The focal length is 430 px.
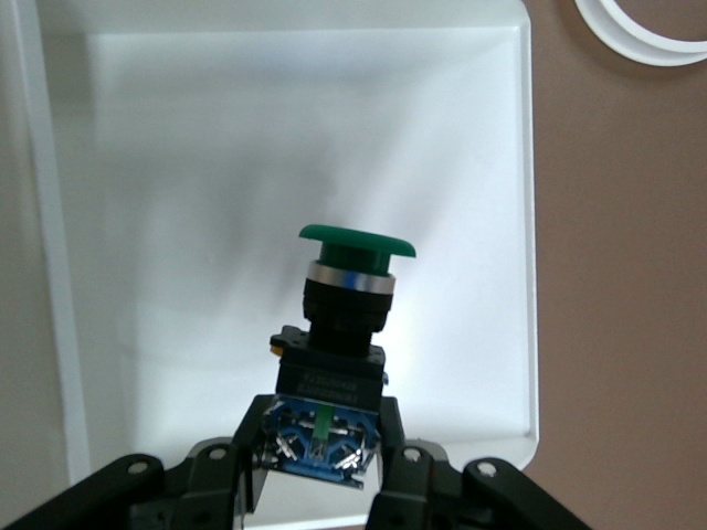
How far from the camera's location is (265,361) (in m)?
0.257

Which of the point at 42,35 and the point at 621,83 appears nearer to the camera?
the point at 42,35

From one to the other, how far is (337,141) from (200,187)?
0.084 metres

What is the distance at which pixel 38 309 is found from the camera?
237 mm

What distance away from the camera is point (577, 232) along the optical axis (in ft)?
1.055

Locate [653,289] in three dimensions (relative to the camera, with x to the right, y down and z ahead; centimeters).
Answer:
(23.0, 1.8, 32.8)

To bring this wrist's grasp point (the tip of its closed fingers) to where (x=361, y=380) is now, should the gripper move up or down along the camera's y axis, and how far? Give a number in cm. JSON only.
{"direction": "up", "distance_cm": 2.6}

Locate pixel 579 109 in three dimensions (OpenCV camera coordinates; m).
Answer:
(0.165, -0.116, 0.313)

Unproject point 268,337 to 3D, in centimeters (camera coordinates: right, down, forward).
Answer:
(-5.2, 4.2, 25.6)

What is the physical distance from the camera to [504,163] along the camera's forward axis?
0.259 metres

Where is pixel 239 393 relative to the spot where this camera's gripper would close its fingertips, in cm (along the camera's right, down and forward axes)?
(-6.0, 1.7, 9.3)

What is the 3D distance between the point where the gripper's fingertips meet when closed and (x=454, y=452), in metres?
0.132

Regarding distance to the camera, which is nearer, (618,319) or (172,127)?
(172,127)

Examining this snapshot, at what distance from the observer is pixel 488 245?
10.30 inches

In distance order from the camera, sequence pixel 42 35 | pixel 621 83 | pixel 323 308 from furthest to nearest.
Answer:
pixel 621 83, pixel 42 35, pixel 323 308

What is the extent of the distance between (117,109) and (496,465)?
257mm

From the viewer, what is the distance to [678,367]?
33.6 cm

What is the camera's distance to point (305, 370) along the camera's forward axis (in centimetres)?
12.6

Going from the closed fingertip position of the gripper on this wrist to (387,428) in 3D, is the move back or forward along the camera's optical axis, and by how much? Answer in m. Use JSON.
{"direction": "back", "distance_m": 0.031}

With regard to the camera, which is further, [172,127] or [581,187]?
[581,187]

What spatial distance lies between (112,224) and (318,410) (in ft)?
0.616

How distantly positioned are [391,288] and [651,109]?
0.299 m

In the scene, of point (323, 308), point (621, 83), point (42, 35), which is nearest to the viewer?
point (323, 308)

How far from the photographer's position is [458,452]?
261mm

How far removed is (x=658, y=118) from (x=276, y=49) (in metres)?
0.281

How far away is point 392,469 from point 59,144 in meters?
0.249

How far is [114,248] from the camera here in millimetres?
246
